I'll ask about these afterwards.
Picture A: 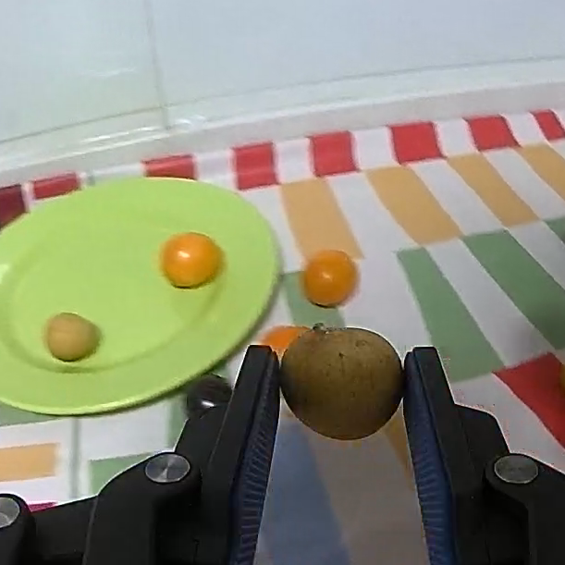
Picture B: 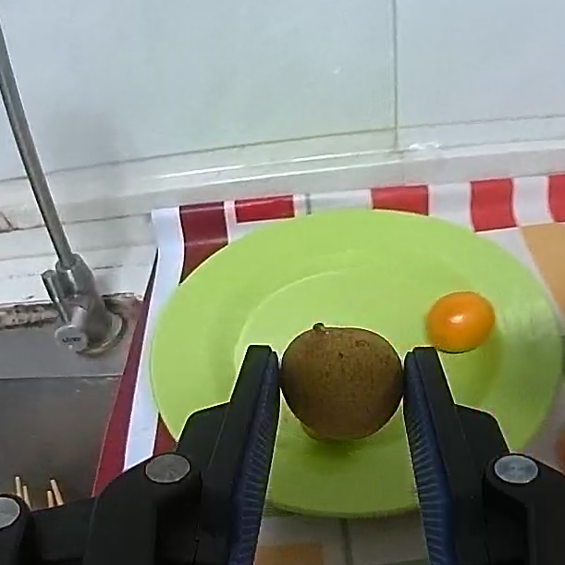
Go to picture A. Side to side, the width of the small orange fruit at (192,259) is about 0.038 m.
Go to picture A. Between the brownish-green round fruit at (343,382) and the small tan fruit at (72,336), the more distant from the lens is the small tan fruit.
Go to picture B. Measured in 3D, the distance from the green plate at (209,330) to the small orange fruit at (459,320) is 0.136 m.
